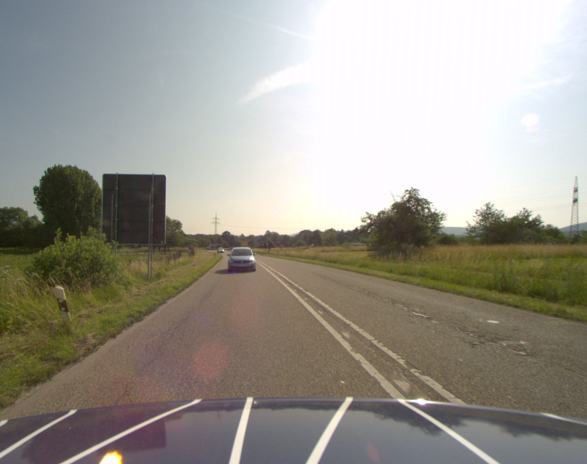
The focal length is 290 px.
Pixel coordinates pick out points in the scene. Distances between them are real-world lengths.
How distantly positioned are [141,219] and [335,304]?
33.6 ft

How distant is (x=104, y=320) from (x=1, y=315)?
2078 mm

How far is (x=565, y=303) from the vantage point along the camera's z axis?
868cm

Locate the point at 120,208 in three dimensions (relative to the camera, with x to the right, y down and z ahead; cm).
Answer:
(-841, -118, 1319)

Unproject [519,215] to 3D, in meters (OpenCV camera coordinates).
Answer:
(41.87, -2.85, 63.37)

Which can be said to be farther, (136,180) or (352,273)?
(352,273)

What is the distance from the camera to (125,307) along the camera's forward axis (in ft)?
25.5

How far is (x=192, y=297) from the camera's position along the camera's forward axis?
9.82m

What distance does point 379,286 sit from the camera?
1173 centimetres

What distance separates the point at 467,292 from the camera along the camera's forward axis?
10.2m

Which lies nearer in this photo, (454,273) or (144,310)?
(144,310)

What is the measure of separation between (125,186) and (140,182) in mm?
732

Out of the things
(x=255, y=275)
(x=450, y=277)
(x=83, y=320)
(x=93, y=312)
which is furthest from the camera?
(x=255, y=275)

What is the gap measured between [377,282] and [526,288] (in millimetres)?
4597

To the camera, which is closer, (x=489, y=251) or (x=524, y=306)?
(x=524, y=306)

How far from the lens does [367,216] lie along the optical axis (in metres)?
33.3

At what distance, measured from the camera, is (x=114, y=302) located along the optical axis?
8716 millimetres

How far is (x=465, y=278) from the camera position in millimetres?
12202

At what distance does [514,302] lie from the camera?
827cm

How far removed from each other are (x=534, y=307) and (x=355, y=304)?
4.23 metres

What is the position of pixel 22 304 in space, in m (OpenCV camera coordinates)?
(-6.77, 1.77, 6.32)

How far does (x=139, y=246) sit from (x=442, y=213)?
98.8 ft

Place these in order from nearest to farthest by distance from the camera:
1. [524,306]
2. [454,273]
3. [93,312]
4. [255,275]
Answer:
[93,312] < [524,306] < [454,273] < [255,275]
